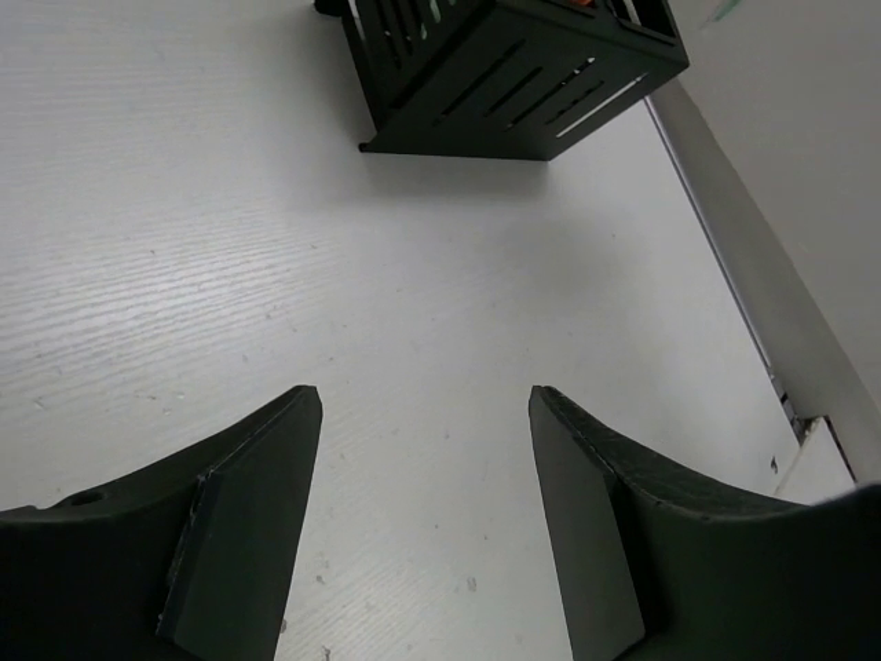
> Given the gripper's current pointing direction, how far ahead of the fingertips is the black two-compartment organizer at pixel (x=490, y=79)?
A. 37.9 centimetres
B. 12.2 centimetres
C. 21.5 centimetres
C
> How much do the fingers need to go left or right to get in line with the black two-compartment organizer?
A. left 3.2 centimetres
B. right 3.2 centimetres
B
